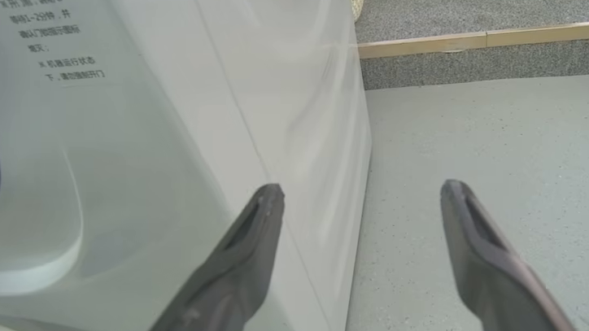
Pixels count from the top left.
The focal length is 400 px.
Question: Depth-wise, which is further back, the surface at <394, 8> or the surface at <259, 39>? Tell me briefly.
Answer: Probably the surface at <394, 8>.

Question: Of the surface at <426, 326> and the surface at <58, 106>, which has the smaller depth? Tell me briefly.
Answer: The surface at <58, 106>, I think.

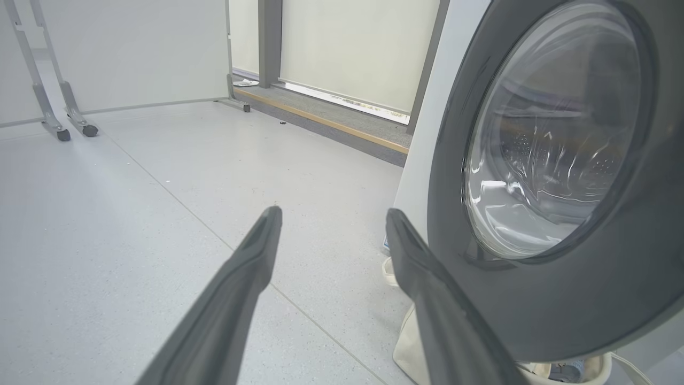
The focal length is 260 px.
Question: Depth-wise, which is further back, the surface at <80, 74> or the surface at <334, 22>? Tell me briefly.
Answer: Probably the surface at <334, 22>.

Question: Of the surface at <397, 26> and the surface at <234, 239>, which has the smaller depth? Tell me briefly.
Answer: The surface at <234, 239>, I think.

